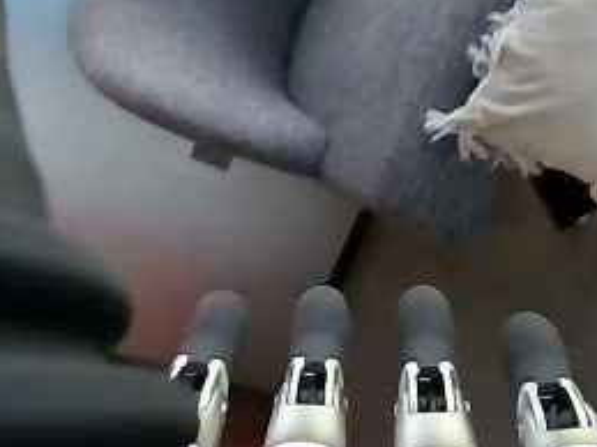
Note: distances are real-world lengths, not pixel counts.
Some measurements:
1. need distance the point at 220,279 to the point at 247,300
~0.08 metres.
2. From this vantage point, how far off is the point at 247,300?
~1.54 metres.
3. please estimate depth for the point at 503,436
~0.98 metres.
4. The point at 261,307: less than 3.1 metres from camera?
Yes.
